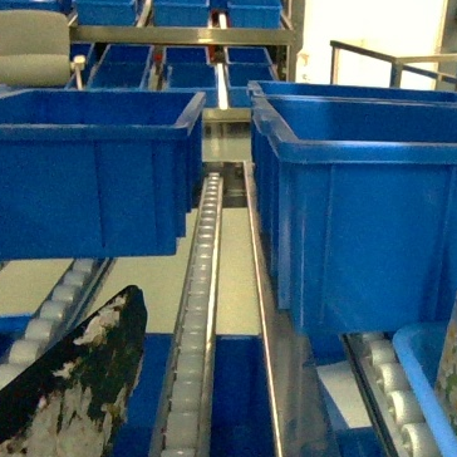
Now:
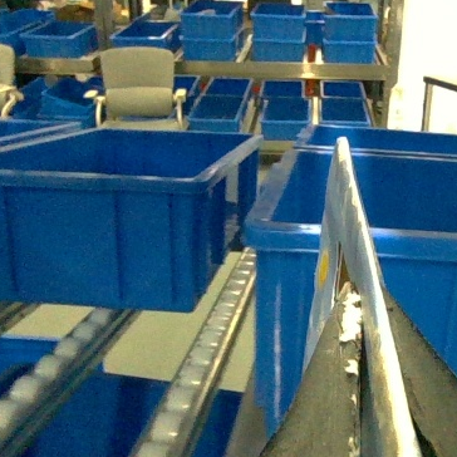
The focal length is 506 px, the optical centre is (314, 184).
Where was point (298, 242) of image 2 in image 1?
[327, 155]
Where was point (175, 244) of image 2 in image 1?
[157, 189]
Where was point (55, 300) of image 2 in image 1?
[31, 255]
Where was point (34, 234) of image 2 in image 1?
[8, 188]
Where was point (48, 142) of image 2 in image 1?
out of view
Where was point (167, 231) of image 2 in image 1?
[150, 177]
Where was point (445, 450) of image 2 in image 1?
on the gripper
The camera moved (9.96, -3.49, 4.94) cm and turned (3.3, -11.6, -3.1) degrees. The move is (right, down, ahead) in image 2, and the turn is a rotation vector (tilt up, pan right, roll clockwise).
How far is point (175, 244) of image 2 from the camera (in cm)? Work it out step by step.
Same point in image 1: (157, 189)
Lens distortion: small
Corrected for the turn = (157, 189) rotated by (-3.3, 11.6, 3.1) degrees = (263, 212)
Parallax in x = 263 - 175 = 88 px
Pixels from centre = 263 - 314 = -51 px
Depth = (focal length · move right - pixels from centre · move ahead) / parallax = (506 · 9.96 - (-51) · 4.94) / 88 = (5039.76 - (-251.94)) / 88 = 5291.7 / 88 = 60.1 cm
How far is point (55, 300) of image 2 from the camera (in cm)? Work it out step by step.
Same point in image 1: (31, 255)
Lens distortion: small
Corrected for the turn = (31, 255) rotated by (-3.3, 11.6, 3.1) degrees = (148, 266)
Parallax in x = 148 - 55 = 93 px
Pixels from centre = 148 - 314 = -166 px
Depth = (focal length · move right - pixels from centre · move ahead) / parallax = (506 · 9.96 - (-166) · 4.94) / 93 = (5039.76 - (-820.04)) / 93 = 5859.8 / 93 = 63.0 cm
